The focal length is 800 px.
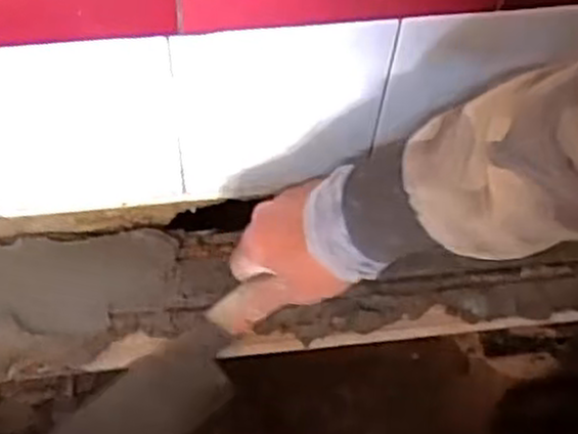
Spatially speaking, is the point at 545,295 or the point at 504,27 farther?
the point at 545,295

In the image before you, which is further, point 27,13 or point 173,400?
point 173,400

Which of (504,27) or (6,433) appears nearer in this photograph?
(504,27)

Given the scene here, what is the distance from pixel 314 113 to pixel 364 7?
112 millimetres

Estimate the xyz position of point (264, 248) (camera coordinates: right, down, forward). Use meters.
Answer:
(-0.019, 0.022, 0.601)

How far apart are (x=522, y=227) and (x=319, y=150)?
20.1 cm

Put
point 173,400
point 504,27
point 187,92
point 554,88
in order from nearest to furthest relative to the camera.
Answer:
point 554,88, point 504,27, point 187,92, point 173,400

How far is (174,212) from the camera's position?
2.291 ft

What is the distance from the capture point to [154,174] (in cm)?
65.1

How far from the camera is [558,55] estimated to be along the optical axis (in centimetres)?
57.3

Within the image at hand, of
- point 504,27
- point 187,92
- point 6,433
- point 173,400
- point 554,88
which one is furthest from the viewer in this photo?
point 6,433

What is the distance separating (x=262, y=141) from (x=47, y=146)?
16.9cm

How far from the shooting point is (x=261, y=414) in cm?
104.8

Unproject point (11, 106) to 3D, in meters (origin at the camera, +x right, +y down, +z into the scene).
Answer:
(-0.209, -0.083, 0.593)

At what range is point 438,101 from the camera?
0.598m

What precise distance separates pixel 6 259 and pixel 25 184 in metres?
0.084

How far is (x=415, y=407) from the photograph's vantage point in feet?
3.433

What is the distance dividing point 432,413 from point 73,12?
29.84 inches

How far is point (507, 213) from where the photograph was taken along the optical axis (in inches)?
18.25

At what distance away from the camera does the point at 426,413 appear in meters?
1.051

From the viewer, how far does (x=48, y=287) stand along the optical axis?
2.215ft

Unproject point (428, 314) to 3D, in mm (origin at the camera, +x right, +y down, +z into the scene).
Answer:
(117, 82, 699)

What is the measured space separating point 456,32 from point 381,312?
257mm
